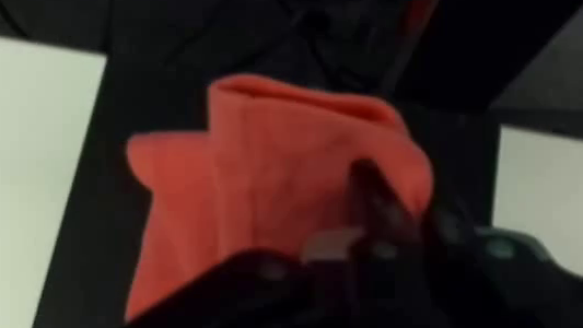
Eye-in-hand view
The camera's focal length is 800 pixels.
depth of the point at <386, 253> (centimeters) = 12.8
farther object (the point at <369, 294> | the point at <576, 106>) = point at <576, 106>
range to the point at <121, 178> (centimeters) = 29.9
